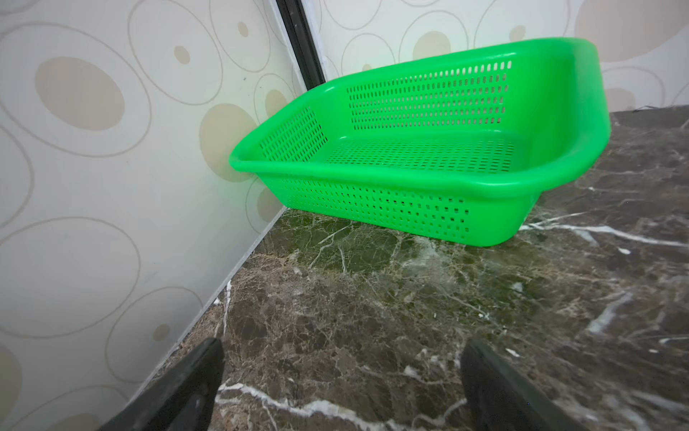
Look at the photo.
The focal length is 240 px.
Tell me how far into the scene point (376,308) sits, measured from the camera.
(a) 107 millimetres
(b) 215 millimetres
b
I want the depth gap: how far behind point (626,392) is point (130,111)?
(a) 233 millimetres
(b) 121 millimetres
b
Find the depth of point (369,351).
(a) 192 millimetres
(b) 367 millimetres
a
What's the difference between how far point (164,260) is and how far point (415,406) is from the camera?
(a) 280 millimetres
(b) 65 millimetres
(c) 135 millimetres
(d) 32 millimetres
c
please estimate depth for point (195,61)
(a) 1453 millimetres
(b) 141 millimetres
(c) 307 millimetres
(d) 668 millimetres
c
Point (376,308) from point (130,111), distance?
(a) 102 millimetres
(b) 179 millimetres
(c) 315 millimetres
c
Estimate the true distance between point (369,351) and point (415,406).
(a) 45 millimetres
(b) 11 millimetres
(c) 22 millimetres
a
